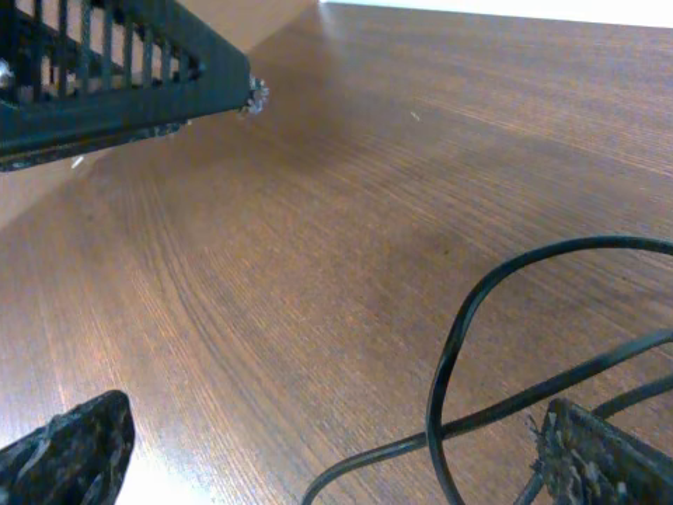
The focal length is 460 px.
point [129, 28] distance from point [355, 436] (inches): 8
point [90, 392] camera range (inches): 13
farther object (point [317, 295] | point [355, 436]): point [317, 295]
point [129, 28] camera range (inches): 4
